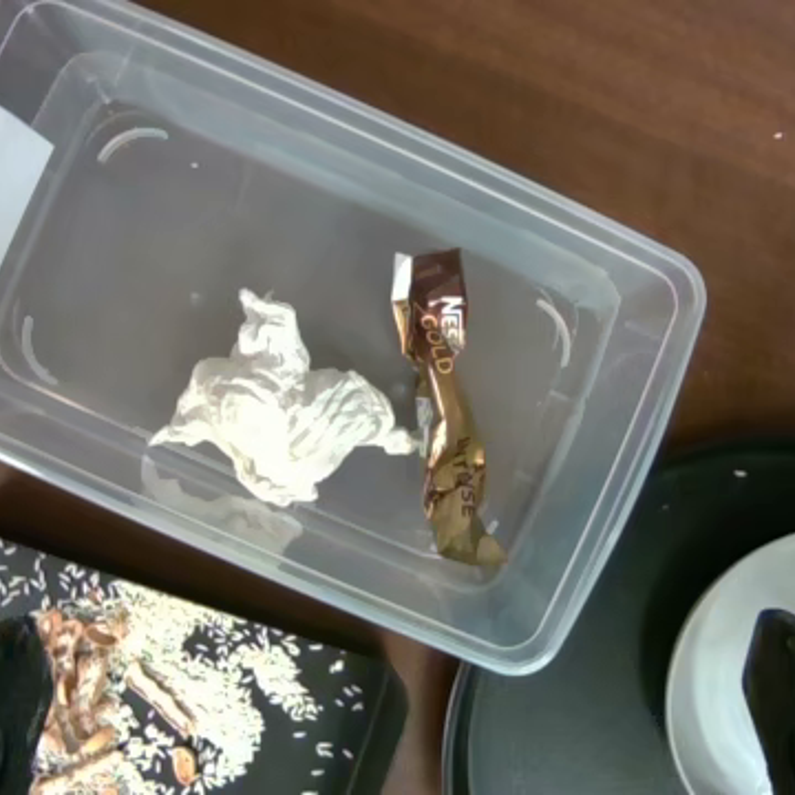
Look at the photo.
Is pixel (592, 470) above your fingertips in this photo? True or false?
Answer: true
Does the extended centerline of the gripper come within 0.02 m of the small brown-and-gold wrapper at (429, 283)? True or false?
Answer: false
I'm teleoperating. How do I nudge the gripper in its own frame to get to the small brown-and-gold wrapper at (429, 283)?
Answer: right by 0.012 m, then down by 0.030 m, then forward by 0.264 m
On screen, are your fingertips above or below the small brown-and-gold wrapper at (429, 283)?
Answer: below
